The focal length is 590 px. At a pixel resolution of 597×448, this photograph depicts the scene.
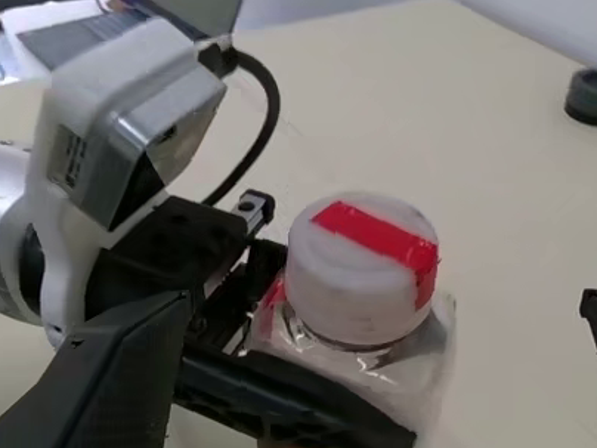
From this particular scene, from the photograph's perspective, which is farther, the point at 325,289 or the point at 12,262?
the point at 12,262

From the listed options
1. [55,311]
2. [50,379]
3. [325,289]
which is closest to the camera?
[50,379]

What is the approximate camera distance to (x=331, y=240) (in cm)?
14.4

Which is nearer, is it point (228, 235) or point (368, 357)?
point (368, 357)

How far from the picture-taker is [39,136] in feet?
0.511

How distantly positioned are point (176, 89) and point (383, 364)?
0.294 feet

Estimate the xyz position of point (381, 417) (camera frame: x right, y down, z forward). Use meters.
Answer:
(0.021, 0.049, 0.145)

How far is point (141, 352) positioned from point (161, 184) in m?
0.108

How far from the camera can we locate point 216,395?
15.4 centimetres

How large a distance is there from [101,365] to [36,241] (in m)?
0.153

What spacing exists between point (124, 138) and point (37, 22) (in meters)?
1.099

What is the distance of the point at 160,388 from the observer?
87 mm

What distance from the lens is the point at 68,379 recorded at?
2.72 inches

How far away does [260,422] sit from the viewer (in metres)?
0.151

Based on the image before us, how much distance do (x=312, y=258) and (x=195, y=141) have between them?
0.195ft

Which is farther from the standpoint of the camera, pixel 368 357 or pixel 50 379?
pixel 368 357

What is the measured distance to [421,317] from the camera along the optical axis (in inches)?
5.87

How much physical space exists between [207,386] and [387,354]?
4.9 cm

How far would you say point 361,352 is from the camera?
0.148 metres

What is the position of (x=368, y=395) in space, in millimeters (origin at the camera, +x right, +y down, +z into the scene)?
(18, 44, 146)

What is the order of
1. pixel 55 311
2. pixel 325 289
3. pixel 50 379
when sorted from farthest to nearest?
pixel 55 311 → pixel 325 289 → pixel 50 379

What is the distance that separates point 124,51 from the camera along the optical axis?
15.5cm

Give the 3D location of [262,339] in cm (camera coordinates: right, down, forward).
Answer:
(-1.0, 3.2, 16.2)
